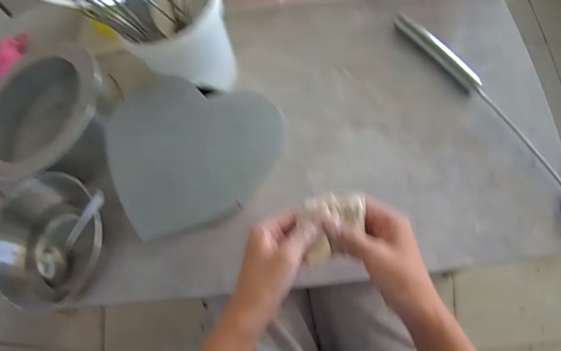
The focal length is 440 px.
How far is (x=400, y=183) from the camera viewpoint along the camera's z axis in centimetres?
47.6

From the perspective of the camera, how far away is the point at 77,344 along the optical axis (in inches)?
36.68

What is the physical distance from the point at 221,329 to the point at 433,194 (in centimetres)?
27.3

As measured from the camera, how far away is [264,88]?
1.781 feet

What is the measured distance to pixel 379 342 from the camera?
44.9 cm

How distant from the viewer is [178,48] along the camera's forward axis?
43.2 cm

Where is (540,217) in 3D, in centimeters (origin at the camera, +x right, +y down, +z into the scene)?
(30.5, 3.8, 44.8)

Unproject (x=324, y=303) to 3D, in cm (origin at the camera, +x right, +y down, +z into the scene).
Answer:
(5.3, 14.9, 49.5)

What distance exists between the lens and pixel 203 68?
0.461m

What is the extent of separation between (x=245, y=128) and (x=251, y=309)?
0.561 ft

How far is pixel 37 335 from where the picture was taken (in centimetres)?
94.7

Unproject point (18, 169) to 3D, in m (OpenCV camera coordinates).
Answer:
(-0.323, -0.019, 0.477)

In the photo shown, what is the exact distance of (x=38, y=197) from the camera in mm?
441

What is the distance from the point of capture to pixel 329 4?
0.580 meters
